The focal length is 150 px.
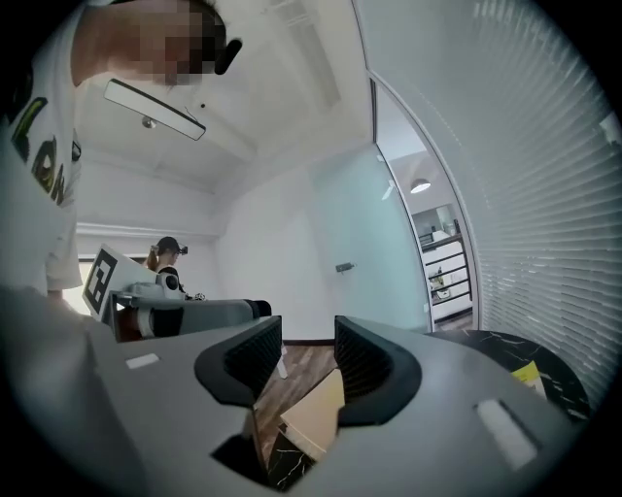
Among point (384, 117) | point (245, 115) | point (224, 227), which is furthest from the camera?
point (224, 227)

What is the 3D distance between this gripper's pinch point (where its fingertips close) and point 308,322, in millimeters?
1916

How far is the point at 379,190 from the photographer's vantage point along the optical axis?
4.973ft

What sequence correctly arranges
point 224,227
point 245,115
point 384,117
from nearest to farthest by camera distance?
1. point 384,117
2. point 245,115
3. point 224,227

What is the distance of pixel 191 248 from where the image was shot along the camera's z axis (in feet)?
7.138

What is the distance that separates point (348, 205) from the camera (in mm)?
1632

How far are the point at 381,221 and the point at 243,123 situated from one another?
2.475 metres

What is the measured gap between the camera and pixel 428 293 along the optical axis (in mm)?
1295

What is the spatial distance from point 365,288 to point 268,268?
130.6 cm

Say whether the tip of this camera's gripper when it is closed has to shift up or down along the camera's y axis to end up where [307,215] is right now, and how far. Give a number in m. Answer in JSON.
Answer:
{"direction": "up", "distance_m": 0.424}

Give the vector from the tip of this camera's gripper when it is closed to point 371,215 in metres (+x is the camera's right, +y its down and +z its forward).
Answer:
(0.677, -0.380, 1.430)

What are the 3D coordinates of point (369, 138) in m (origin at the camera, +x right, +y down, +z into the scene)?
(0.738, -1.351, 1.532)

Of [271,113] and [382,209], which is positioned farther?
[271,113]

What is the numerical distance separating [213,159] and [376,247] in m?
2.960

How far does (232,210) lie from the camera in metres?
2.356

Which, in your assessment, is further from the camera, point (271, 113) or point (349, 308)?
point (271, 113)

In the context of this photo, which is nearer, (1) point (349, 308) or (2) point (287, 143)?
(1) point (349, 308)

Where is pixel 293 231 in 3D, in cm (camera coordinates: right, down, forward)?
(-22.1, -18.2, 187.8)

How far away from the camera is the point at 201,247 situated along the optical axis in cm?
233.6

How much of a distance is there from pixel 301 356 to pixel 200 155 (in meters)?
3.448

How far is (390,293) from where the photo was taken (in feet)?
4.704

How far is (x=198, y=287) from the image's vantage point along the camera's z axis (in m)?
2.111

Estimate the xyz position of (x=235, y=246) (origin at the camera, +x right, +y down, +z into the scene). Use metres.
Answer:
(-1.251, 0.009, 2.279)

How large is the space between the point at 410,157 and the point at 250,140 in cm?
258.3

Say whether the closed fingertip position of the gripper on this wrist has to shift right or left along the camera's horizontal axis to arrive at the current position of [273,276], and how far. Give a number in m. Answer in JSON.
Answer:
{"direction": "left", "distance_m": 0.514}

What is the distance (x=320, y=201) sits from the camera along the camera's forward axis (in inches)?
69.15

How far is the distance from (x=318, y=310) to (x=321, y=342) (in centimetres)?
46.9
